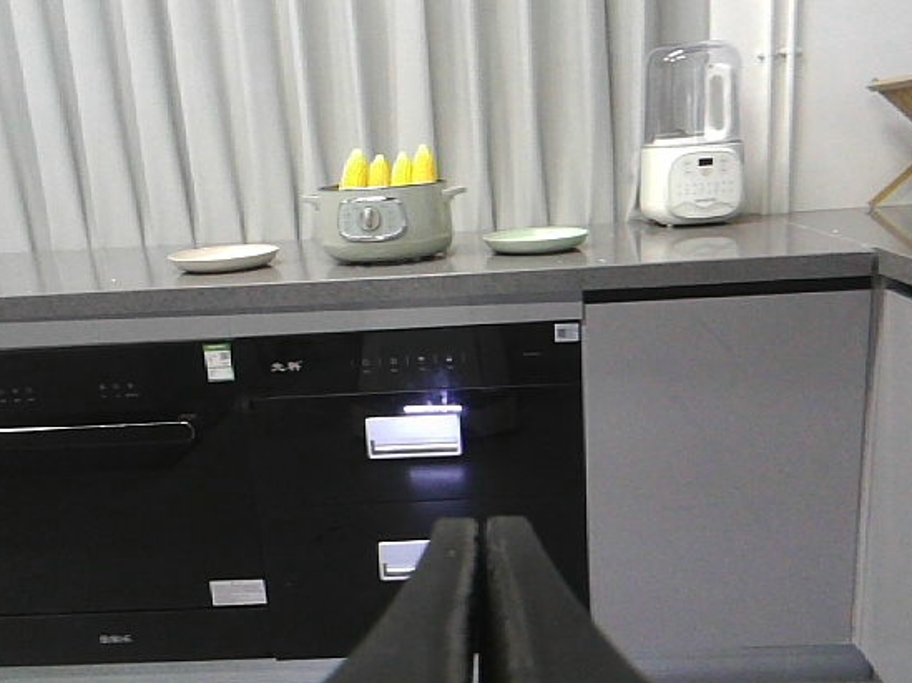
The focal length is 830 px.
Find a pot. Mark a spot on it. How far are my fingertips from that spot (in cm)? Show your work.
Where the fingertips would meet: at (485, 583), depth ~ 12.0 cm
Pot: at (392, 223), depth ~ 141.8 cm
Forward = object depth - fingertip depth = 141.8 - 12.0 = 129.8 cm
Right of the fingertips ~ -15.7 cm
Down from the fingertips ~ -29.1 cm
Straight-line distance = sqrt(forward**2 + right**2 + down**2) = sqrt(129.8**2 + (-15.7)**2 + (-29.1)**2) = 133.9 cm
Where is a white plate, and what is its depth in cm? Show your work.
Location: (238, 256)
Opposite edges: (175, 262), (274, 254)
Size in pixels = sqrt((274 - 175)**2 + (262 - 254)**2) = 99 px
True size ~ 17.2 cm
Distance from the camera = focal length * true size / size in pixels = 830 * 17.2 / 99 = 144.2 cm
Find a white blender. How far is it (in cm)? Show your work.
Location: (691, 148)
Opposite edges: (691, 45), (691, 223)
Size in pixels = 223 - 45 = 178 px
True size ~ 35.7 cm
Distance from the camera = focal length * true size / size in pixels = 830 * 35.7 / 178 = 166.5 cm
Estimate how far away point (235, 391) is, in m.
1.415
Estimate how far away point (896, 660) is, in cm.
134.4
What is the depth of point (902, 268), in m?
1.224
